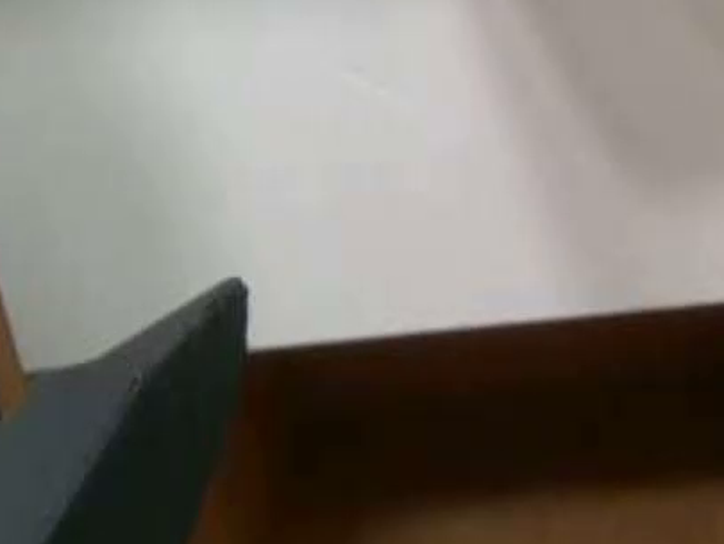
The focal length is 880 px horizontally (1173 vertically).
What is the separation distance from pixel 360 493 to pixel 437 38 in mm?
381

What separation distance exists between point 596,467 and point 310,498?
7.77 inches

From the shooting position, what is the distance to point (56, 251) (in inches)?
12.72

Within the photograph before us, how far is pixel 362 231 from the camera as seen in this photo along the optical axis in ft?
1.00

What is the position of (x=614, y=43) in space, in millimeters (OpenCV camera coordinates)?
(79, -54, 268)

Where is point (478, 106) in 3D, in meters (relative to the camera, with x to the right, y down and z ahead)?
(0.038, -0.040, 0.282)

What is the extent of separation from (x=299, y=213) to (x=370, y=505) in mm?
330

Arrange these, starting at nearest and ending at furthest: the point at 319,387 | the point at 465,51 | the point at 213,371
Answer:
the point at 213,371 → the point at 465,51 → the point at 319,387

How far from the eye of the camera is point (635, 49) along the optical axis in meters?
0.27

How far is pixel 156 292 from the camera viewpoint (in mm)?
323

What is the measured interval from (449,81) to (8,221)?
15.5 centimetres

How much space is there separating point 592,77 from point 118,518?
0.21 m

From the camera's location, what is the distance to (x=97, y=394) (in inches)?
4.13

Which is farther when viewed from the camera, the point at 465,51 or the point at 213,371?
the point at 465,51

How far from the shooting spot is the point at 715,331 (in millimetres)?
630

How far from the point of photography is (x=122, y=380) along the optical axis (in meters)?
0.11

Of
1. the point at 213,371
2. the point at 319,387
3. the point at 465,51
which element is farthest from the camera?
the point at 319,387

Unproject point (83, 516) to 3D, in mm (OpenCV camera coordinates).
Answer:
(-26, 18, 91)

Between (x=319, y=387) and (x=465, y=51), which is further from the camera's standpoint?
(x=319, y=387)

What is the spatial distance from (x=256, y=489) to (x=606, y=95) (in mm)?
376

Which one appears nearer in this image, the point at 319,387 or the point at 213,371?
the point at 213,371

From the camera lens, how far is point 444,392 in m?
0.68

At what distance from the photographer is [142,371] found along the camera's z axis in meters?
0.11
